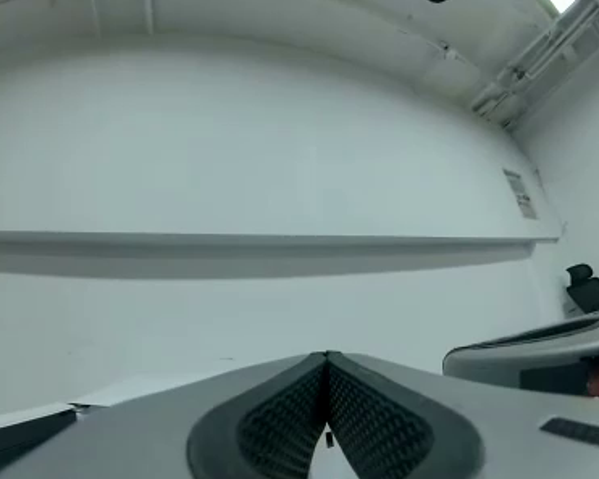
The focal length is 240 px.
- Can you tell if the surface at (180, 81) is closer to the camera than the surface at (418, 63)?
1. Yes
2. No
- 1
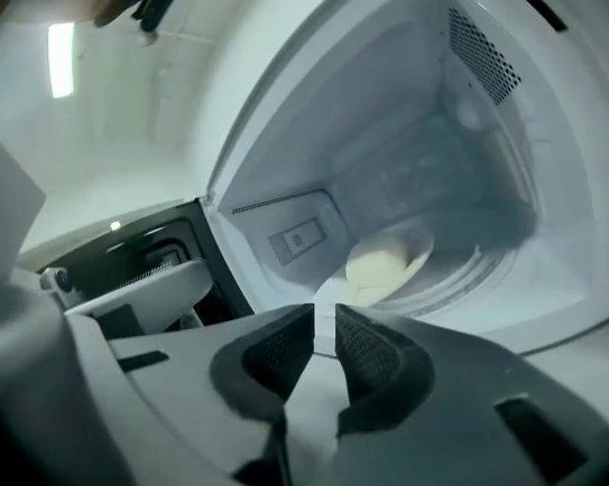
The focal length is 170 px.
- Can you tell if the surface at (310, 82) is closer to the camera than the surface at (220, 296)?
1. Yes
2. No
- 1
